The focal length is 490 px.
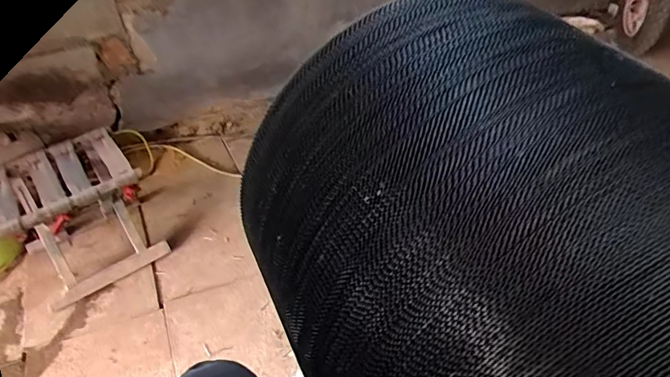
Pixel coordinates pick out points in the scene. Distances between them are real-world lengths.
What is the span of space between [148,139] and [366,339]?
1356mm

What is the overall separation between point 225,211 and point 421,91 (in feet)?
2.929

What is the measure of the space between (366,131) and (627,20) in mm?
1777

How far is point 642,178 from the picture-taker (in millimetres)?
378

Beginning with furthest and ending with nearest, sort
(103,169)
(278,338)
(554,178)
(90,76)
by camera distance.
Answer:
(90,76)
(103,169)
(278,338)
(554,178)

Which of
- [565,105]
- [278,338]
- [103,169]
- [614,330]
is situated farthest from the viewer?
[103,169]

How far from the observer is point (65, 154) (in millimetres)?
1129

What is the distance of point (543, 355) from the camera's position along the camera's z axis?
1.112 feet

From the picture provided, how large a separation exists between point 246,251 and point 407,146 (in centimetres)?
83.5

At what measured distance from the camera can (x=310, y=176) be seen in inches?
22.05

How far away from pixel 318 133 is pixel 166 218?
0.973m

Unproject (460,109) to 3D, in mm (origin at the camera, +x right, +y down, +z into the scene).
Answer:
(122, -77, 474)

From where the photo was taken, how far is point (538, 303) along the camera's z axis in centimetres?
35.5

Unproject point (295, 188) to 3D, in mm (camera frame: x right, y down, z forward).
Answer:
(-47, 0, 577)

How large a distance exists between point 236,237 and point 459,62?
2.893ft

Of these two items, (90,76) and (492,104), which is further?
(90,76)

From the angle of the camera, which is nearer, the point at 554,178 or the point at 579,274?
the point at 579,274

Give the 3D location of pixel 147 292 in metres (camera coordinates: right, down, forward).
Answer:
(-0.455, 0.252, 1.177)

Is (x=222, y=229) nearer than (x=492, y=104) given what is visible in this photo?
No

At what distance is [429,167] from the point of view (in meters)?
0.453

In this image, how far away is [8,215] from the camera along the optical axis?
1.023m

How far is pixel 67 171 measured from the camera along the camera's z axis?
1138 millimetres

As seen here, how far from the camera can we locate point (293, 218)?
1.885ft
